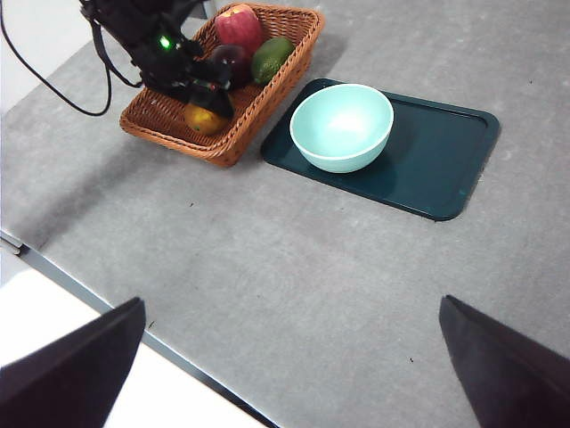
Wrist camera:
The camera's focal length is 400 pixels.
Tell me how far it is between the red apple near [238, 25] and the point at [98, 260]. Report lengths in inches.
15.0 inches
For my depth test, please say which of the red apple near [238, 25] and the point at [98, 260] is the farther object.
The red apple near [238, 25]
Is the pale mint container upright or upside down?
Upright
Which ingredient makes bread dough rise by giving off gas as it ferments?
Yeast
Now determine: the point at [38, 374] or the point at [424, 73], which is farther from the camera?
The point at [424, 73]
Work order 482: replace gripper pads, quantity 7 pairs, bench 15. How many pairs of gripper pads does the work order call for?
The work order calls for 7 pairs of gripper pads.
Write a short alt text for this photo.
A robot gripper reaches into a wicker basket of produce beside a pale bowl on a dark tray, all on a grey surface.
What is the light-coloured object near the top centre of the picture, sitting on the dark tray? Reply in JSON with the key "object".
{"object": "bowl"}
